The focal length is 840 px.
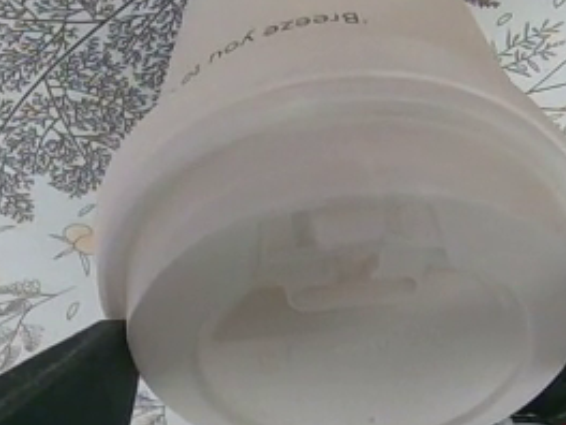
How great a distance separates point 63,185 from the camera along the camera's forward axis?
11.06 inches

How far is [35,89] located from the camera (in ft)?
0.84

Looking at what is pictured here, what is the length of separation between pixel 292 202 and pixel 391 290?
0.03m

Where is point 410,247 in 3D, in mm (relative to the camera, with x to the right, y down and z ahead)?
(19, 5, 125)

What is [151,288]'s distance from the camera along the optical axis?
13.2cm

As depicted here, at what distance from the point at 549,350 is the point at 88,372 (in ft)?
0.25

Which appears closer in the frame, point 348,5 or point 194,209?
point 194,209

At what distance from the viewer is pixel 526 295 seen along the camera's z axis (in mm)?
133

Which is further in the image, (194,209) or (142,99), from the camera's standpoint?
(142,99)

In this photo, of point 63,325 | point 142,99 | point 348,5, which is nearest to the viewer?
point 348,5

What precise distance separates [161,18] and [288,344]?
0.13 m

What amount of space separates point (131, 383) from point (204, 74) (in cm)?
5.5

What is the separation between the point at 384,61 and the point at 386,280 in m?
0.03

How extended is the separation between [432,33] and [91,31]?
0.429 feet

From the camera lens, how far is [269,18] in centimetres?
14.6

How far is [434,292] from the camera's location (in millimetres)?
134

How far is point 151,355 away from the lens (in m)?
0.14

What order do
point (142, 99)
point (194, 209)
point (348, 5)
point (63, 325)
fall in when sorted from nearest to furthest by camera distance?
point (194, 209)
point (348, 5)
point (142, 99)
point (63, 325)

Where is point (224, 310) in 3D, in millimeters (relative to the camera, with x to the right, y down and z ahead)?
(-9, 15, 135)

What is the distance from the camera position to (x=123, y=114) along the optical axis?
0.26 m

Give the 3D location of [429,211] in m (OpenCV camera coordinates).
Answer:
(0.021, 0.000, 0.119)

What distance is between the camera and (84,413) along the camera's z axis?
12.6 cm
